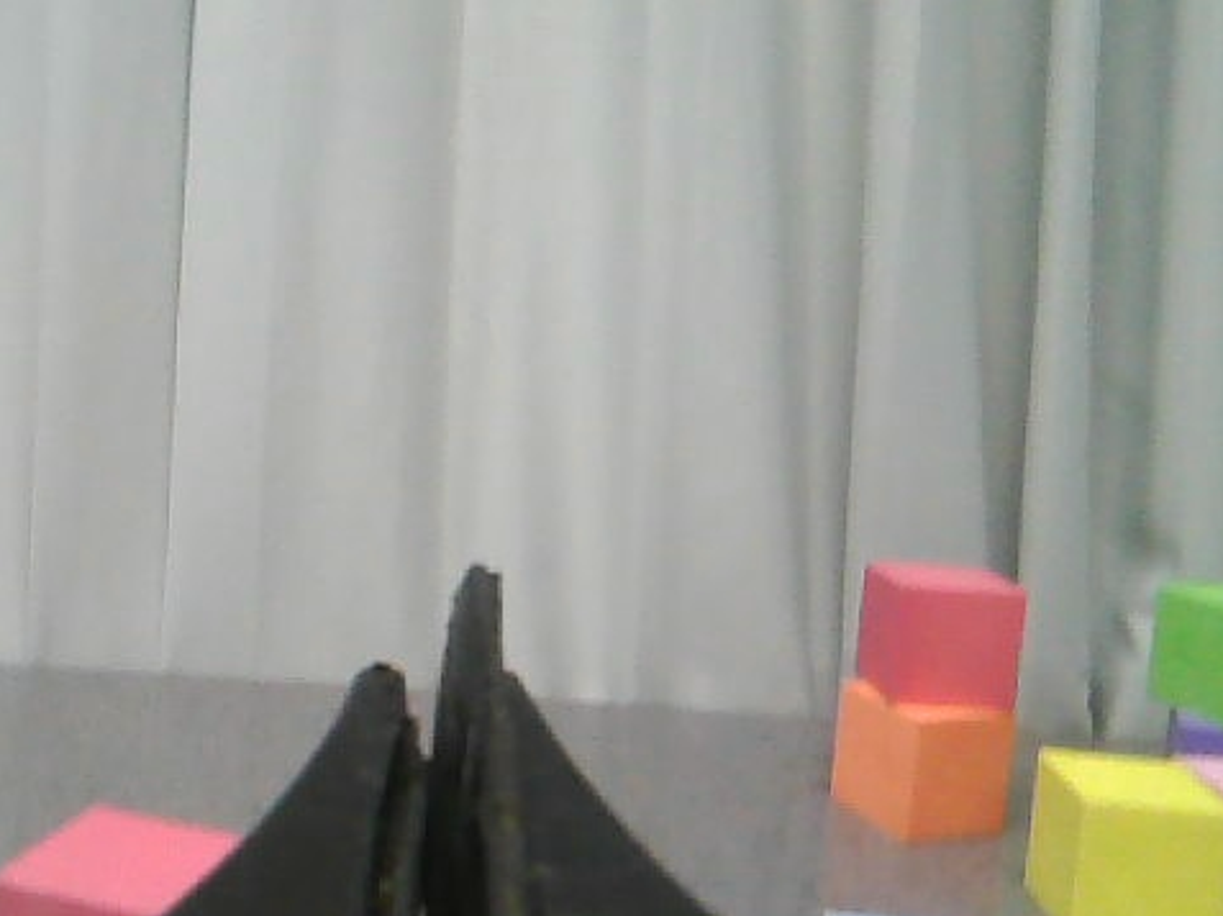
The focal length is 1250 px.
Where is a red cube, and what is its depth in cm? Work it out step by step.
Pixel: (942, 629)
Endpoints: (935, 702), (946, 564)
Size in the image = sqrt((946 - 935)**2 + (702 - 564)**2) = 138 px
Actual size ~ 7.2 cm
Depth = focal length * actual size / size in the image = 1250 * 7.2 / 138 = 65.2 cm
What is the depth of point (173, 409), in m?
0.814
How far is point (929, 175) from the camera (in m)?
0.752
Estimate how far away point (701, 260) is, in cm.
78.6
